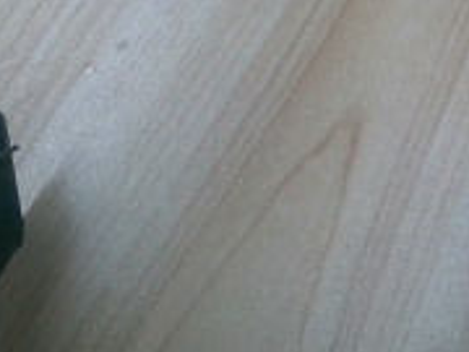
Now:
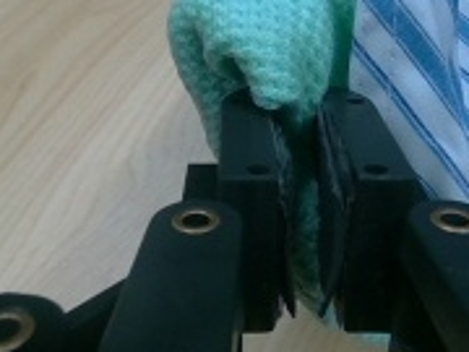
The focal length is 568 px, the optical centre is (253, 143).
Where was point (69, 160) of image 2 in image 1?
out of view
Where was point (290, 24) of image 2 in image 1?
out of view
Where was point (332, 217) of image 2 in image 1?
on the gripper
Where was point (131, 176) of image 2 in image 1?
out of view
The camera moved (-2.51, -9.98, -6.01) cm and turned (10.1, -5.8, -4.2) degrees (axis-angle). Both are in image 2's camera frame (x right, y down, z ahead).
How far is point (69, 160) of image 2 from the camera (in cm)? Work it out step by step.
Match in image 1: out of view, so can't triangulate
Depth: about 24.0 cm
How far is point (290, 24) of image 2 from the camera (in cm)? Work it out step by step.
Match in image 1: out of view, so can't triangulate
Depth: about 10.0 cm
